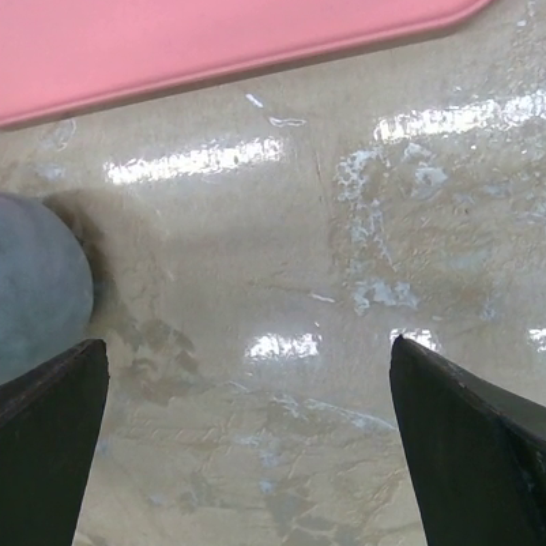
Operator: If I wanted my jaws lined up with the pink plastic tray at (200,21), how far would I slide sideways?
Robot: Probably 2.3 centimeters to the left.
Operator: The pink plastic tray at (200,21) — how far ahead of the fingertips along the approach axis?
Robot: Approximately 17.6 centimeters.
